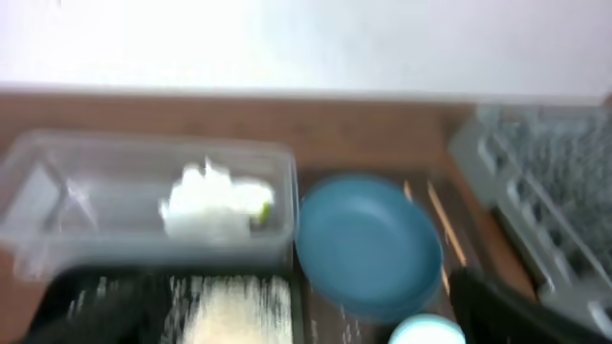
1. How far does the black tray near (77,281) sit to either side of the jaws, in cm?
left: 25.8 cm
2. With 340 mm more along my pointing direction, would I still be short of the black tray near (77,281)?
no
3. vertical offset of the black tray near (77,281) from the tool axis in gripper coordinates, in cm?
down: 18.9 cm
